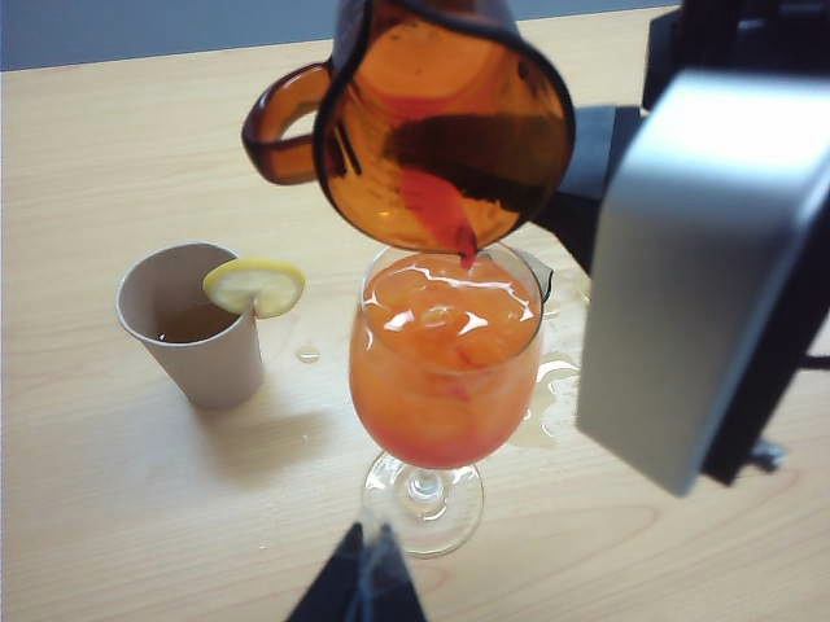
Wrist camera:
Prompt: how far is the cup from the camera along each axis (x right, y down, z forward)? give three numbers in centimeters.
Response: (0.4, -4.7, 14.4)

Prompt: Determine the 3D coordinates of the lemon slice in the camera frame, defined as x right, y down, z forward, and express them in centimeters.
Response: (-9.3, -1.7, 32.3)

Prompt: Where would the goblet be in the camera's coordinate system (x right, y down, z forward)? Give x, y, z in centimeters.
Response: (0.5, 1.3, 20.1)

